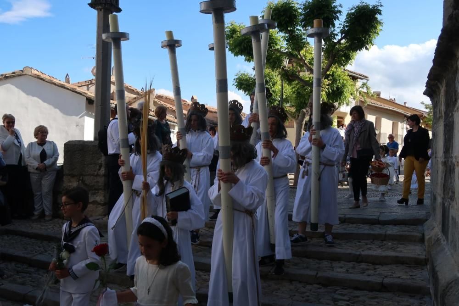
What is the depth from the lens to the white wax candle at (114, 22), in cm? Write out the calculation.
Edge pixels: (112, 13), (114, 32)
Actual size across the view ≈ 19.8 cm
Apparent size = √((114 − 112)² + (32 − 13)²) = 19 px
Focal length ≈ 500 px
Distance = focal length × actual size / apparent size = 500 × 19.8 / 19 = 521.1 cm
